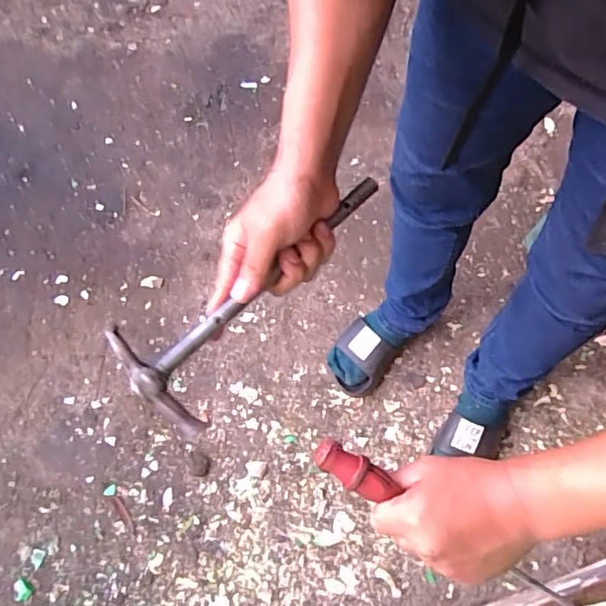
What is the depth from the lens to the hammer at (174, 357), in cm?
43.7
